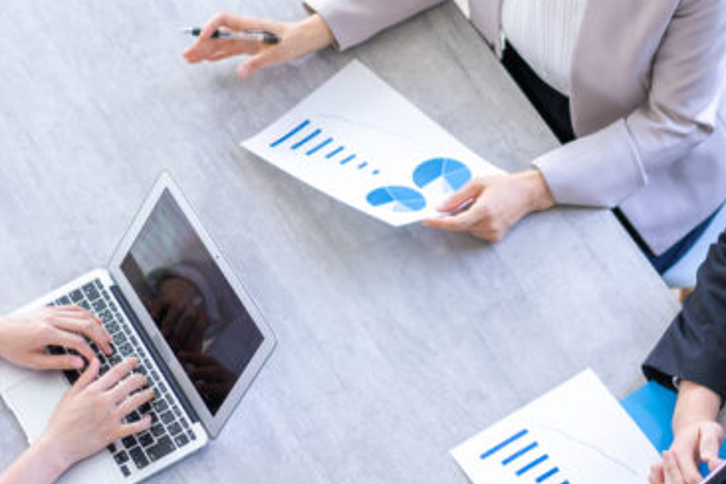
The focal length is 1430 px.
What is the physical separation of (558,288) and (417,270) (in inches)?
7.4

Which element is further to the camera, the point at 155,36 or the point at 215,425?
the point at 155,36

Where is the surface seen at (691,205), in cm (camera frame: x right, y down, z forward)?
(49, -6, 212)

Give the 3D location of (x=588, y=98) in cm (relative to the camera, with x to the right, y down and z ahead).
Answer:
(33, -21, 209)

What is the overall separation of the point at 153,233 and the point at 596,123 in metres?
0.68

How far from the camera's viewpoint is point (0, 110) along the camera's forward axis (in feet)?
6.89

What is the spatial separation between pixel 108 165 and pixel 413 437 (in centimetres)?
60

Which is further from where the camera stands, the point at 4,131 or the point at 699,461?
the point at 4,131

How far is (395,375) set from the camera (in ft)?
5.96

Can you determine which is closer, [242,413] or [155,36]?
[242,413]

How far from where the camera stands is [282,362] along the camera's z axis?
72.8 inches

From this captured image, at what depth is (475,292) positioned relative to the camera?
6.16ft

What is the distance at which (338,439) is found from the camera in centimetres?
178

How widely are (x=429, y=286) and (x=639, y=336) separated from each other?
28cm

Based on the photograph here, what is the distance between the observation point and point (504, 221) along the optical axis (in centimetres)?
189

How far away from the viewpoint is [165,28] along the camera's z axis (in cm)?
215

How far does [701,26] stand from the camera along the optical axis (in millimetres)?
1928

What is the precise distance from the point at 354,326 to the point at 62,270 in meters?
0.40

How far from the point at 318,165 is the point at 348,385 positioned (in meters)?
0.33

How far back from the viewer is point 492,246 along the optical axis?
1913mm

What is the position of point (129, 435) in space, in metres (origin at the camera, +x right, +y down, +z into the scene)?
(-0.29, 0.24, 1.81)
